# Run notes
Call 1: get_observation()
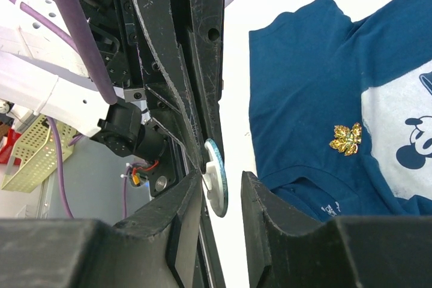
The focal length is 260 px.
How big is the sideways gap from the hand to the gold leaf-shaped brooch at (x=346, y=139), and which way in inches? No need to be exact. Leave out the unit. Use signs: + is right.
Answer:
+6
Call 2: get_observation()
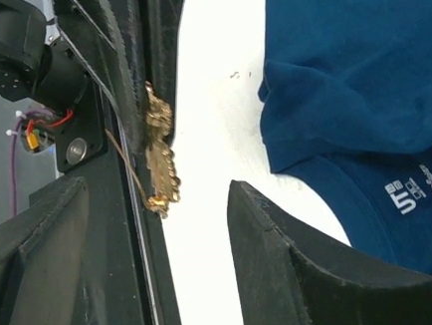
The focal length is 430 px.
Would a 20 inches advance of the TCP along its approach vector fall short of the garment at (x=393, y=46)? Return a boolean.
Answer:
false
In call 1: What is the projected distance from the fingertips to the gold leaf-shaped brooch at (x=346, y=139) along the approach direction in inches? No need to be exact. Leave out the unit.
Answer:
5
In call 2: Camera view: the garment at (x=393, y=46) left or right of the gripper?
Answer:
right
